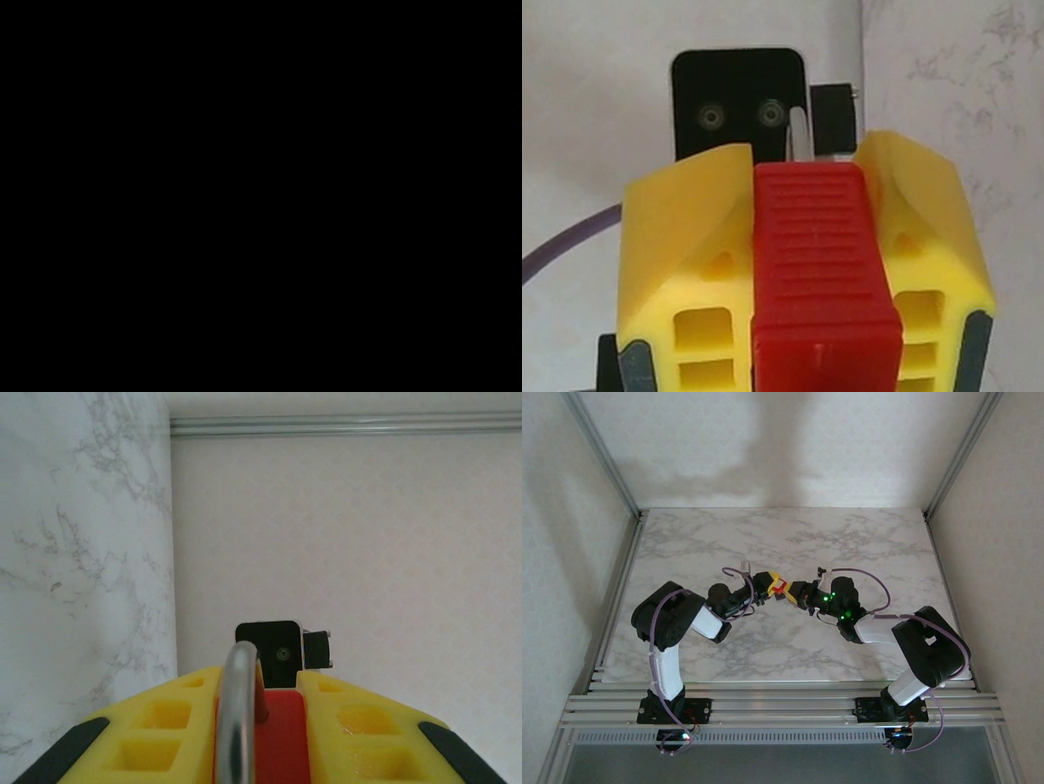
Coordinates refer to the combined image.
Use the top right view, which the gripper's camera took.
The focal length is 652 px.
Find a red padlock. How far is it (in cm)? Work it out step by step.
Location: (821, 268)
Edge pixels: (753, 288), (888, 288)
Span in the image = 888 - 753 = 135 px
Actual span ≈ 1.9 cm
Depth = focal length * actual span / span in the image = 652 * 1.9 / 135 = 9.2 cm
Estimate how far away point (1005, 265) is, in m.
0.359
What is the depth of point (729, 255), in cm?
10.7
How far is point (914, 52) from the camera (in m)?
0.509
